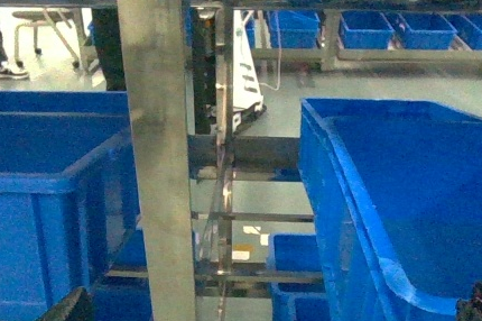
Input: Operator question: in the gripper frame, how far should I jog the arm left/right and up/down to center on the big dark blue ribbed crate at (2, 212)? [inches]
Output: 9.6in left; 7.0in down.
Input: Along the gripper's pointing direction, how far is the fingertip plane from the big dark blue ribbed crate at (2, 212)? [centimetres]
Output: 29.7cm.
